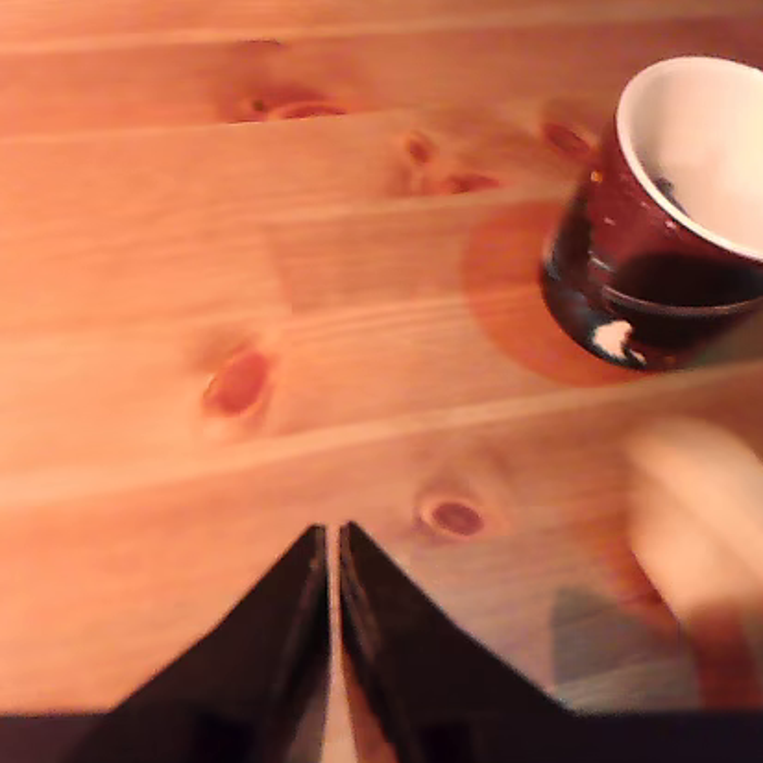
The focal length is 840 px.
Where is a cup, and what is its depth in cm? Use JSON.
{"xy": [725, 187], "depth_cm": 30.4}
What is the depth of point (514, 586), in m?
0.266
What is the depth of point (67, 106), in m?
0.331
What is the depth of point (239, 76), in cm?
35.2
